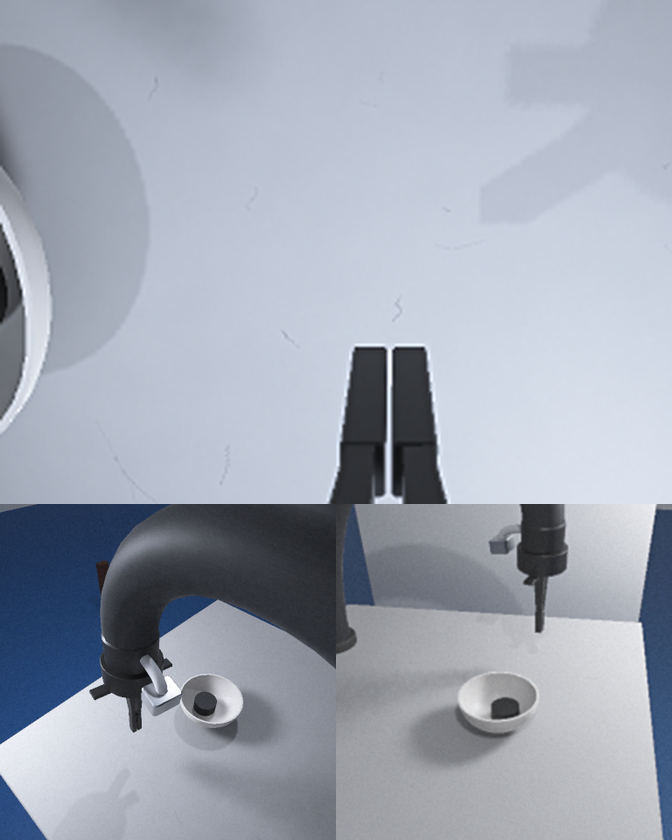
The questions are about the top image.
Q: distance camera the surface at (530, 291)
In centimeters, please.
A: about 22.2 cm
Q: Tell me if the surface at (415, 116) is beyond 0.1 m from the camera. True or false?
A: true
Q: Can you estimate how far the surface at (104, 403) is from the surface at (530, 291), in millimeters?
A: about 171 mm
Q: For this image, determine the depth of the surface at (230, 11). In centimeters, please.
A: about 20.3 cm
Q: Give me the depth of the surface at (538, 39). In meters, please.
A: about 0.200 m
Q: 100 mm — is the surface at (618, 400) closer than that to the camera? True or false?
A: false
